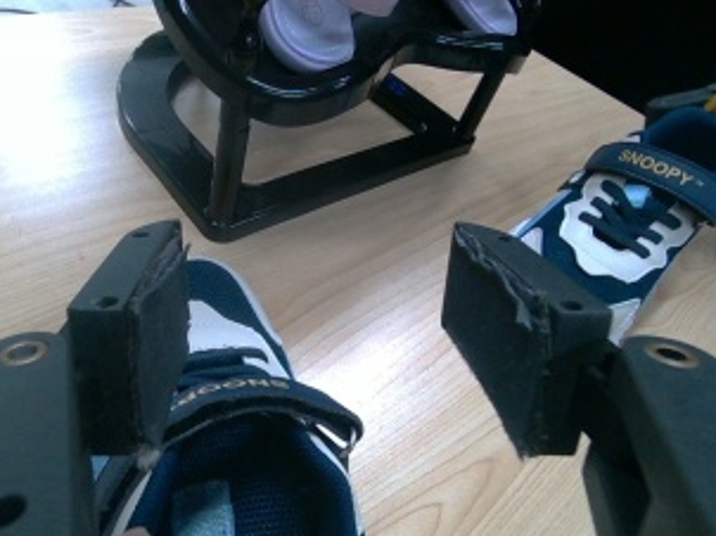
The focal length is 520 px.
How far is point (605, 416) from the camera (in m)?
0.07
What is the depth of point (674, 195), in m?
0.31
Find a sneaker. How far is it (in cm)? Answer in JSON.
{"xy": [610, 231], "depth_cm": 31.7}
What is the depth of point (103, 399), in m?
0.08
